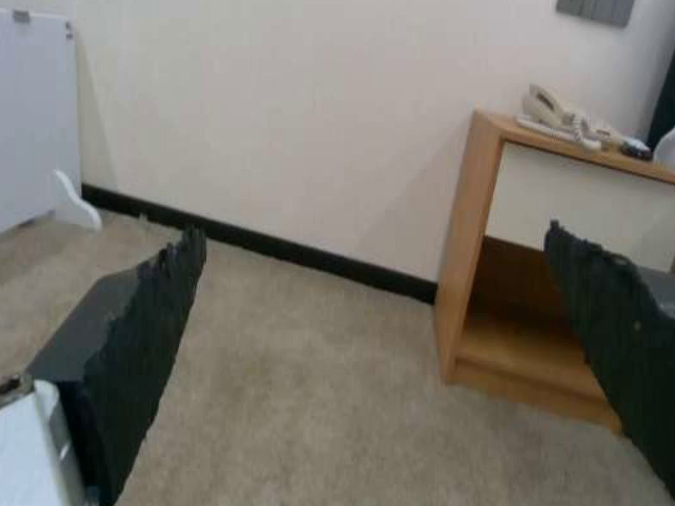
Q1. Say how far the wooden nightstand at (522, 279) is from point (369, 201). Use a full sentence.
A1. Measured in 3D, the distance from the wooden nightstand at (522, 279) to point (369, 201) is 44.3 cm.

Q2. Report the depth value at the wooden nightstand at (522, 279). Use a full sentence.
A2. The distance between the camera and the wooden nightstand at (522, 279) comes out to 110.9 cm.

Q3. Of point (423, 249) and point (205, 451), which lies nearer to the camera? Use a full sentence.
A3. Checking point (423, 249) against point (205, 451), the one with less depth is point (205, 451).

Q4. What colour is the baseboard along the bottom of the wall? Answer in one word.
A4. Black

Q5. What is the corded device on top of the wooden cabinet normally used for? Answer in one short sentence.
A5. It is used for making and receiving phone calls.

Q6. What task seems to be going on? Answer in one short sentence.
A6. The gripper is open and empty in a room, with no clear task under way yet.

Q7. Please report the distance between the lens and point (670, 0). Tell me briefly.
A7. Measured from the camera, point (670, 0) is 96.3 cm away.

